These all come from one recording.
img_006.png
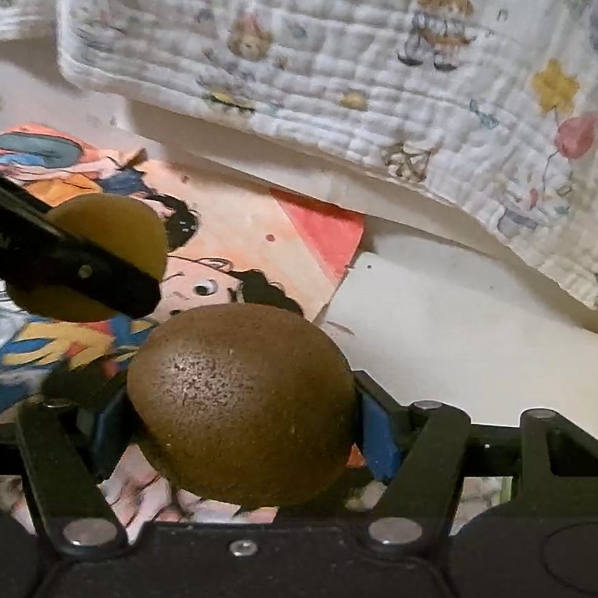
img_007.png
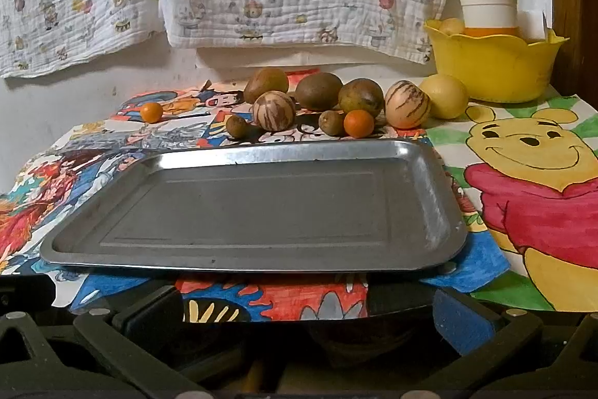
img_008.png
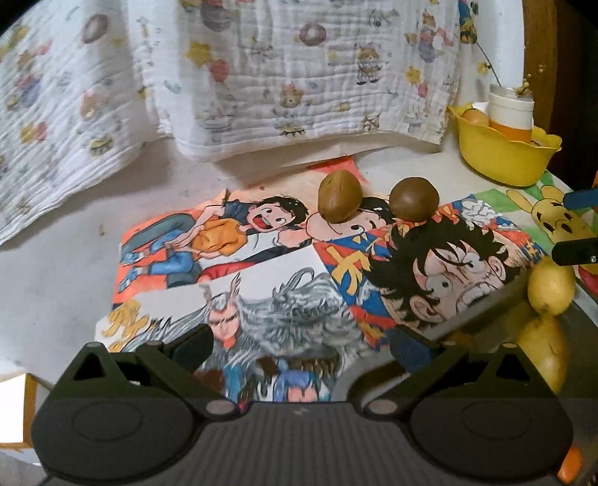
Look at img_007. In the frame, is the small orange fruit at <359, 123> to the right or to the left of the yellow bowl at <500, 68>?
Left
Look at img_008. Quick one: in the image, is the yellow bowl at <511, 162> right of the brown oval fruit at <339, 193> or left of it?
Right
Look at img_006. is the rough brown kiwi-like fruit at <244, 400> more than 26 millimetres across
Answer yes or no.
Yes
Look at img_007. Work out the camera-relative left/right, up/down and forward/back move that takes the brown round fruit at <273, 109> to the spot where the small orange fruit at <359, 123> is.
Right 94 millimetres, down 21 millimetres, back 29 millimetres
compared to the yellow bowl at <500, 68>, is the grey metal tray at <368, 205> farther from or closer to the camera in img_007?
Closer
